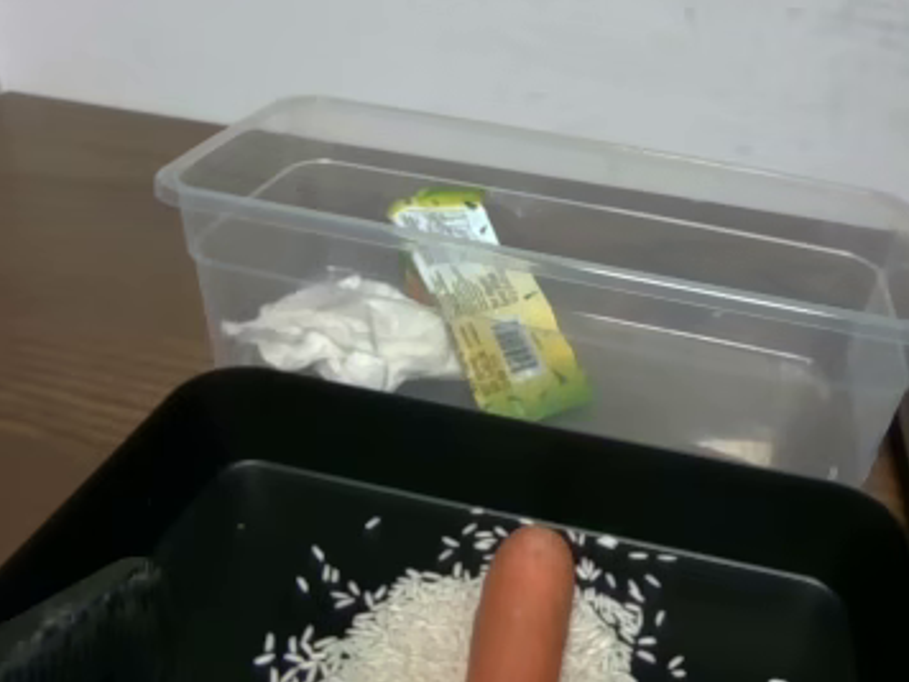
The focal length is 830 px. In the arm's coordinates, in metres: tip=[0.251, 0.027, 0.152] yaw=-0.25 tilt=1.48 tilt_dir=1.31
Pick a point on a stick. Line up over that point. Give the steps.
Stick: at (519, 650)
Spot straight below the gripper: below the picture
Error right in the picture: about 0.004 m
Error up in the picture: about 0.091 m
Picture right, in the arm's axes = (cos(yaw), sin(yaw)) = (cos(-0.25), sin(-0.25)) = (0.969, -0.247)
Picture up, in the arm's axes = (-sin(yaw), cos(yaw)) = (0.247, 0.969)
Move = error right * picture right + error up * picture up = 0.004 * (0.969, -0.247) + 0.091 * (0.247, 0.969) = (0.026, 0.087) m
Target = tip + move = (0.251, 0.027) + (0.026, 0.087) = (0.277, 0.114) m
Length of the move = sqrt(0.026^2 + 0.087^2) = 0.091 m
Lined up before the move (within 0.02 m)? 0.091 >= 0.02, so no
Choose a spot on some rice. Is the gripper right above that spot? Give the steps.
Rice: at (394, 662)
Spot straight below the gripper: below the picture
Error right in the picture: about -0.034 m
Error up in the picture: about 0.103 m
Picture right, in the arm's axes = (cos(yaw), sin(yaw)) = (cos(-0.25), sin(-0.25)) = (0.969, -0.247)
Picture up, in the arm's axes = (-sin(yaw), cos(yaw)) = (0.247, 0.969)
Move = error right * picture right + error up * picture up = -0.034 * (0.969, -0.247) + 0.103 * (0.247, 0.969) = (-0.008, 0.108) m
Target = tip + move = (0.251, 0.027) + (-0.008, 0.108) = (0.243, 0.135) m
Length of the move = sqrt((-0.008)^2 + 0.108^2) = 0.108 m
Lined up (within 0.02 m)? 0.108 >= 0.02, so no
